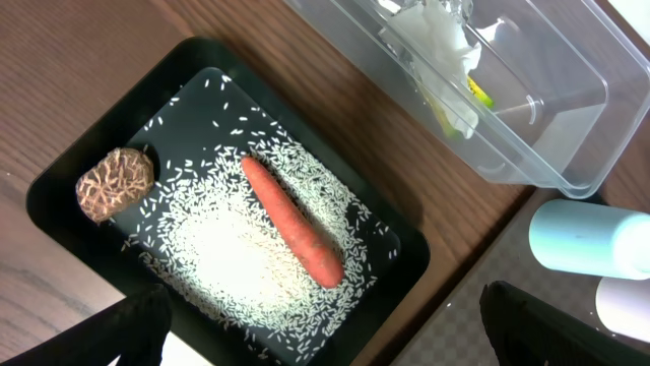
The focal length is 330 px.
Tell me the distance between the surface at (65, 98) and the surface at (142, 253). Approximately 143 millimetres.
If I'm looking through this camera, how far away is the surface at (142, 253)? Roughly 277 millimetres.
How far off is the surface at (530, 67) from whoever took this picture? Depth: 333 millimetres.
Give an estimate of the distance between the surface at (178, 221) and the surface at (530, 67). Estimated: 371 millimetres.
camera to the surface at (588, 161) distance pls About 267 millimetres.
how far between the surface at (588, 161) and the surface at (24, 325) approx 474 millimetres
